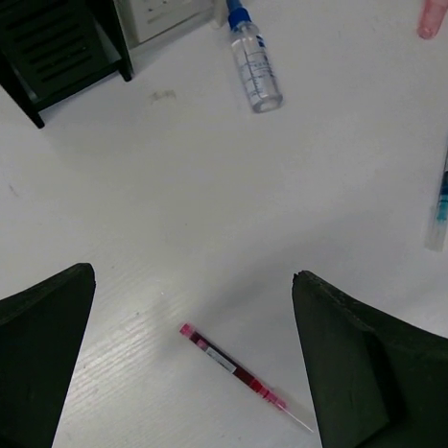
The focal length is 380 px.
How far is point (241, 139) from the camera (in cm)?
37.7
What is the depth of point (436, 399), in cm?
5.6
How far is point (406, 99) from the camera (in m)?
0.39
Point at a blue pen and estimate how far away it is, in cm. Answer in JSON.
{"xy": [441, 213], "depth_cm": 36.2}
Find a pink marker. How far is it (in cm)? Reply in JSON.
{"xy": [188, 330], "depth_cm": 33.4}
